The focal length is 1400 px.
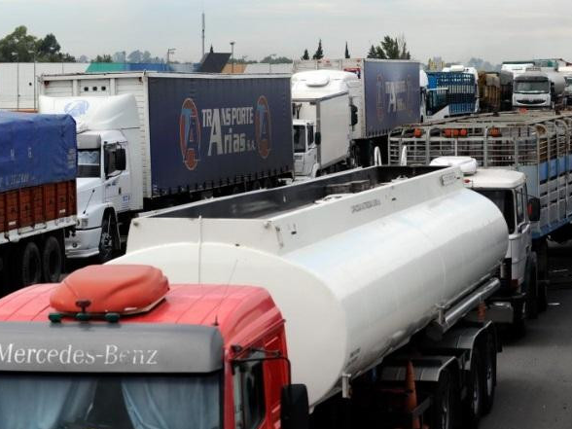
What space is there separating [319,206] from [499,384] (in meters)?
6.84

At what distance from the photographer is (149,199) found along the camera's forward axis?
31291 mm

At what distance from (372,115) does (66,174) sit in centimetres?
2667

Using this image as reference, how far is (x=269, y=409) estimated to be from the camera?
7588 mm

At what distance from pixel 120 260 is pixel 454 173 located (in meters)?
6.26

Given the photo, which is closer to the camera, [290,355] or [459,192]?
[290,355]

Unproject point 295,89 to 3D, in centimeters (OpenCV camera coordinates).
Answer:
(31, -417, 4663)

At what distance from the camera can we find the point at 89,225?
87.8ft

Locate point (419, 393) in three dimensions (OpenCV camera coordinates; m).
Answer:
(1.13, 1.51, 11.83)

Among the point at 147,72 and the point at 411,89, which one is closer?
the point at 147,72

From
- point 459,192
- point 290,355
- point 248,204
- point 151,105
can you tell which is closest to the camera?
point 290,355

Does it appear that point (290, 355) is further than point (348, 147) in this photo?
No

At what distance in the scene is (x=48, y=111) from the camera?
3015cm

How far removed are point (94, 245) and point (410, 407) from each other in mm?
16384

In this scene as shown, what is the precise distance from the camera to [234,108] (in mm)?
37016

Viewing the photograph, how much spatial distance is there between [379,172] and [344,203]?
5684mm

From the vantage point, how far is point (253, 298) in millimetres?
7793

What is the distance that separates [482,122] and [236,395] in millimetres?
18088

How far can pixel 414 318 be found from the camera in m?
11.3

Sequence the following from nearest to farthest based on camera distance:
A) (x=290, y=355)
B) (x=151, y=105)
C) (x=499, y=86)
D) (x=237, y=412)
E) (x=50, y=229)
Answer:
(x=237, y=412) < (x=290, y=355) < (x=50, y=229) < (x=151, y=105) < (x=499, y=86)

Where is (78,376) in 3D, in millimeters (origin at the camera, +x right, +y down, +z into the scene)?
(-1006, 788, 6830)

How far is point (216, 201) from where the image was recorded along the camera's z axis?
11.6m

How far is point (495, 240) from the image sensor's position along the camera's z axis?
1501cm
